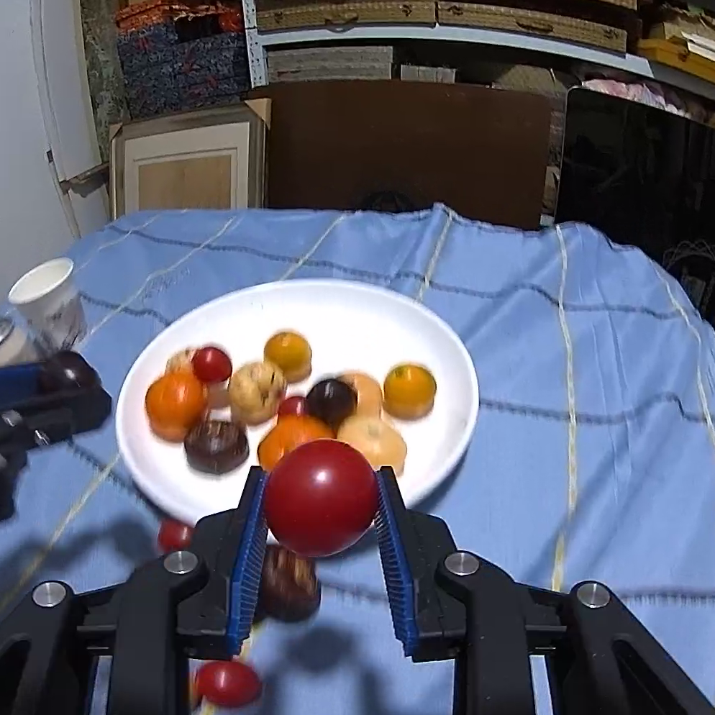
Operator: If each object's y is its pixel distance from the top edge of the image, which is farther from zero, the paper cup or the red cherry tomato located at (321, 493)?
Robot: the red cherry tomato
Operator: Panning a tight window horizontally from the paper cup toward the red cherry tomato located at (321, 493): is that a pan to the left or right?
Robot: right
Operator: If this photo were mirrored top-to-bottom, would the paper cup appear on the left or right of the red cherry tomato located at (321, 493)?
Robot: left
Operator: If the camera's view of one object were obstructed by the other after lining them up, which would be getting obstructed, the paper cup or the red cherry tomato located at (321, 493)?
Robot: the paper cup
